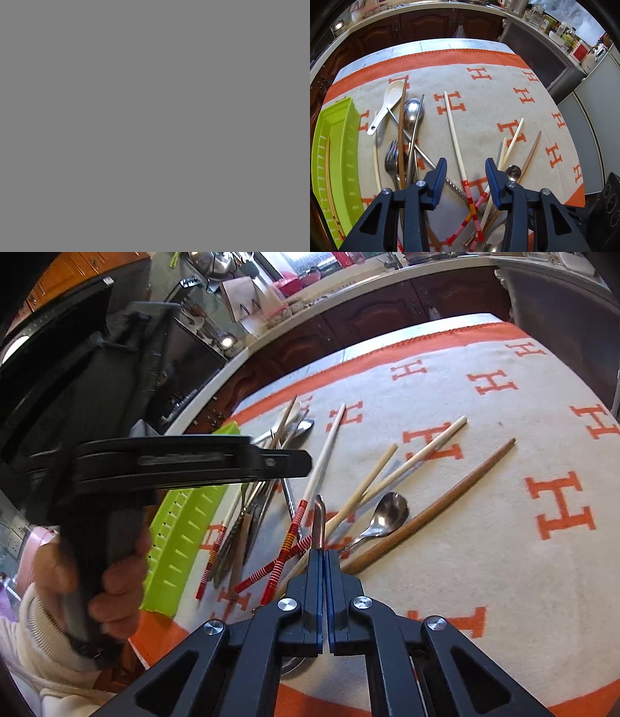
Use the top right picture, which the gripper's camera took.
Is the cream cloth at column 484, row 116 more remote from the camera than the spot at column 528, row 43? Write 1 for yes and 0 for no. 0
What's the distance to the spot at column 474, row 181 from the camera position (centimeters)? 15.5 cm, roughly.
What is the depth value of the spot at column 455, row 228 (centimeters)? I'd estimate 12.3 cm.
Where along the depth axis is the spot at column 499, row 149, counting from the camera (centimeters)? 18.1 cm, roughly.
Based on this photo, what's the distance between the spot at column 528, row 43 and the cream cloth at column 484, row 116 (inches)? The distance is about 27.6 in.
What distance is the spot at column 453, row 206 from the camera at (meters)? It's about 0.137 m away.
